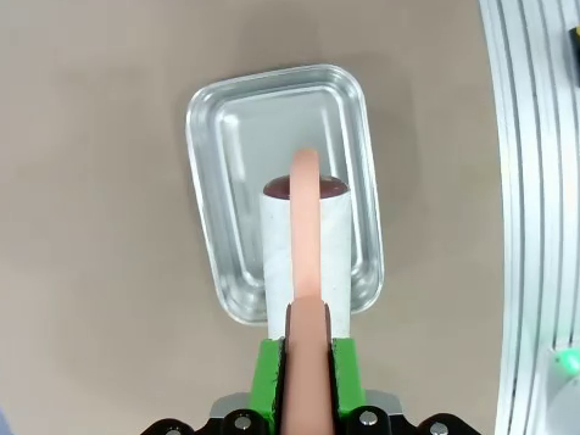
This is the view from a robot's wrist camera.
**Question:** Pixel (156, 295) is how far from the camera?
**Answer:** Close to 0.40 m.

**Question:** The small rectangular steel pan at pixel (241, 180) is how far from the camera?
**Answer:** Close to 0.33 m.

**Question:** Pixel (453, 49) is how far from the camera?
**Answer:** Close to 0.34 m.

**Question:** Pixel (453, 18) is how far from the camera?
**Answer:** Close to 0.33 m.

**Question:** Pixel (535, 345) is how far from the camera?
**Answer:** Close to 0.54 m.

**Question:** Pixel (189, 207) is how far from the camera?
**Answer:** Close to 0.38 m.

